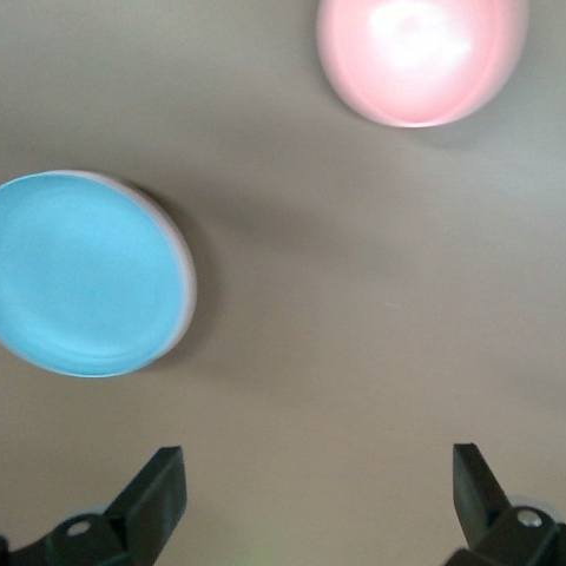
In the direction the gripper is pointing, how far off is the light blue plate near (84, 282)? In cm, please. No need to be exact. 31
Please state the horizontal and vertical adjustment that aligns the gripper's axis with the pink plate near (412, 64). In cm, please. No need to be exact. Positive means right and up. [6, 22]
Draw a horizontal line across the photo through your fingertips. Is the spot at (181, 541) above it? no
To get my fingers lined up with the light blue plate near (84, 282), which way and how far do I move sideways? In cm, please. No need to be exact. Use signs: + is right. -26
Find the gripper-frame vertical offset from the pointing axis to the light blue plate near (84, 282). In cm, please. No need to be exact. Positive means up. 3
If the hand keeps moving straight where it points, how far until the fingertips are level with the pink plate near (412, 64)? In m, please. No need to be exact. 0.24
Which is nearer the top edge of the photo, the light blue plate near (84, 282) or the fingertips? the light blue plate near (84, 282)
